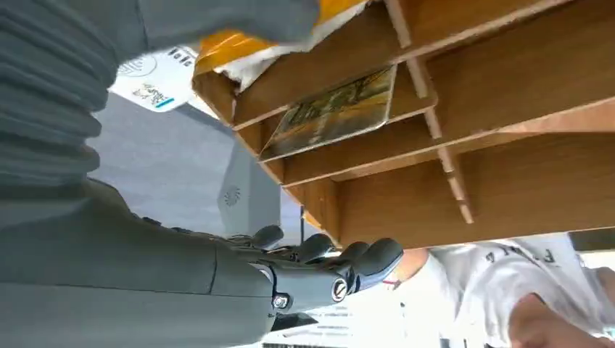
> In this image, is the point located at (329, 113) over 8 cm away from the camera?
yes
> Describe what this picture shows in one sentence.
A dark robotic hand reaches beside a brown shelf with compartments holding a few items, while a person in a white shirt is partly visible in the background.
> Depth of the spot at (427, 17) from the viewer, in cm?
12.2 cm
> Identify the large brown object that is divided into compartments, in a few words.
A wooden shelf unit
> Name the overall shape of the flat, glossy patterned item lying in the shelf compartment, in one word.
Rectangular
> Does the spot at (479, 229) or the spot at (562, 304) sit farther from the camera?
the spot at (562, 304)
> Camera-to-spot at (566, 151) range, in cm?
18.7 cm
